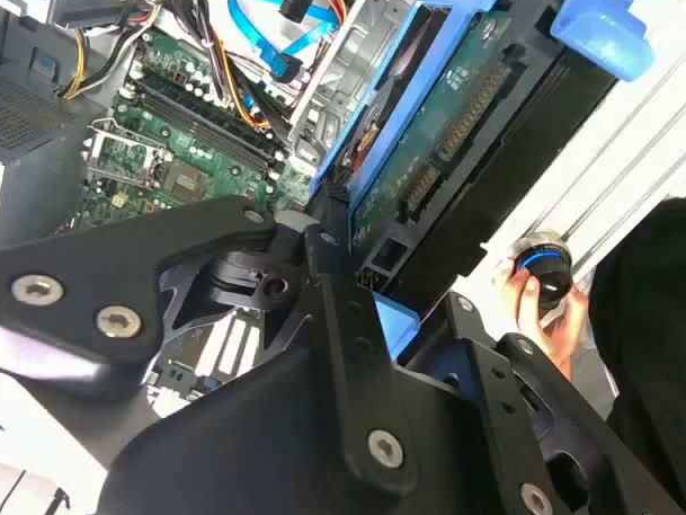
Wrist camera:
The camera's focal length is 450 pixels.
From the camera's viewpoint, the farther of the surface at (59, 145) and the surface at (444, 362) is the surface at (59, 145).
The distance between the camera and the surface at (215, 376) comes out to 472 mm.
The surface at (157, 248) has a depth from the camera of 82 mm.
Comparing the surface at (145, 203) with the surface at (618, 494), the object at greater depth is the surface at (145, 203).
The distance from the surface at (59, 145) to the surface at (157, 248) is 364 mm.
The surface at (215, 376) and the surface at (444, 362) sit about 411 mm from each other.
